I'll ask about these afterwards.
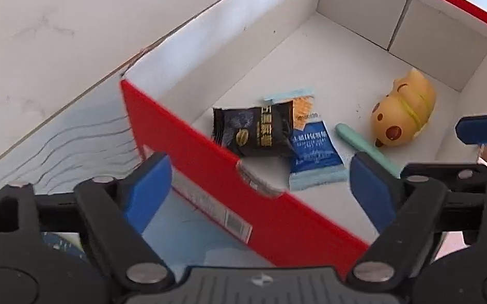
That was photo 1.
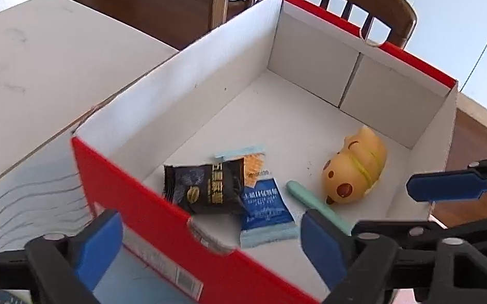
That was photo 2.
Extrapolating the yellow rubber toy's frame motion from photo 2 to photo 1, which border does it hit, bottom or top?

Top.

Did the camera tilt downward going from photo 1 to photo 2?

No.

